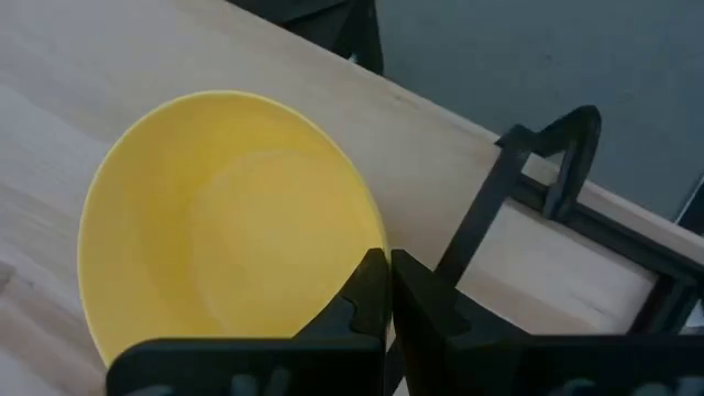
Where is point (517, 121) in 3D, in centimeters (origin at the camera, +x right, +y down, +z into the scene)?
(53.8, -25.6, 116.1)

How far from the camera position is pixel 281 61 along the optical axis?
8.10 inches

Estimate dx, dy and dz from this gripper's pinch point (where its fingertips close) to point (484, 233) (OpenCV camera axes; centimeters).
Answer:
(4.6, -0.4, 4.3)

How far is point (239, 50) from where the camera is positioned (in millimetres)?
209

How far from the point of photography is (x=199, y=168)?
147 mm

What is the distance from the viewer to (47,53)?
227 mm

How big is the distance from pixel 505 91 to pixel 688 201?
0.634 meters

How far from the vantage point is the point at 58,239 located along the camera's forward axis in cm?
38.5

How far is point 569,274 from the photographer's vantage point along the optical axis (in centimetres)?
31.4

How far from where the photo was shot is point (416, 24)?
4.006 ft

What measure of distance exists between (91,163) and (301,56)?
146 mm

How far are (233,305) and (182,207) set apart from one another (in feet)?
0.154

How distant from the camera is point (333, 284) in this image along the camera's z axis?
143mm

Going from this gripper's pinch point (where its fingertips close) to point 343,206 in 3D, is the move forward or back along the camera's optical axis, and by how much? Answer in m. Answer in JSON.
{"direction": "forward", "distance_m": 0.032}

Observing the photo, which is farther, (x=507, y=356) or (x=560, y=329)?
(x=560, y=329)

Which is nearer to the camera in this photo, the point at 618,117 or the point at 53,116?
the point at 53,116

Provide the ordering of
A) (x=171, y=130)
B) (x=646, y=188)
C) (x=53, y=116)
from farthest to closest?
(x=646, y=188) → (x=53, y=116) → (x=171, y=130)

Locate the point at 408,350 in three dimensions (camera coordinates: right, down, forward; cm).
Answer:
(1.3, 3.4, 8.2)

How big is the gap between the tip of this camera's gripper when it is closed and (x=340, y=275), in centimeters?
3.8

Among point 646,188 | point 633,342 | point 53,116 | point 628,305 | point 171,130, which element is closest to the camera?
point 633,342

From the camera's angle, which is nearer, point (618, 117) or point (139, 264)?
point (139, 264)

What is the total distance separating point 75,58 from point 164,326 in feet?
0.623

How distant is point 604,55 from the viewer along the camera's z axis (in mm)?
1124

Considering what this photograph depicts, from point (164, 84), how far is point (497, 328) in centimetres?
22.7

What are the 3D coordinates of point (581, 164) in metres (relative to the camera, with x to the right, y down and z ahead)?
(0.177, -0.028, 0.275)

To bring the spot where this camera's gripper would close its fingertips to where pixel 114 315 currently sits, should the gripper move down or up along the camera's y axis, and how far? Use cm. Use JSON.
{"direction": "down", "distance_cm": 2.5}

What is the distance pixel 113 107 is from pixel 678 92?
146.4 centimetres
